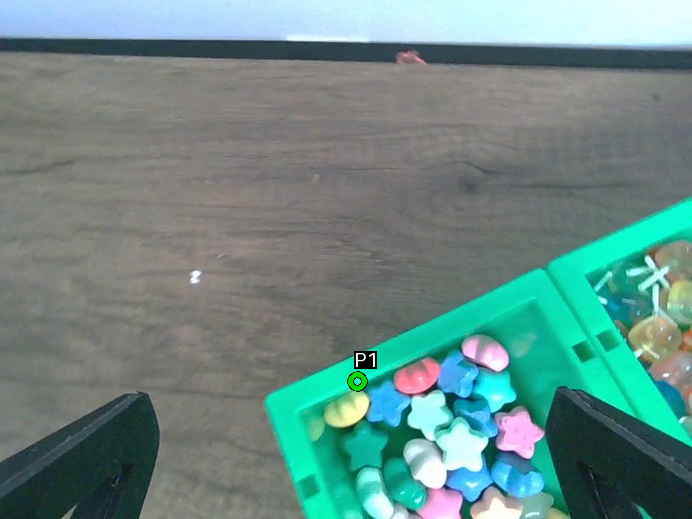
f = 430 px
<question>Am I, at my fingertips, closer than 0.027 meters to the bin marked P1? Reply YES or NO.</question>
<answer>NO</answer>
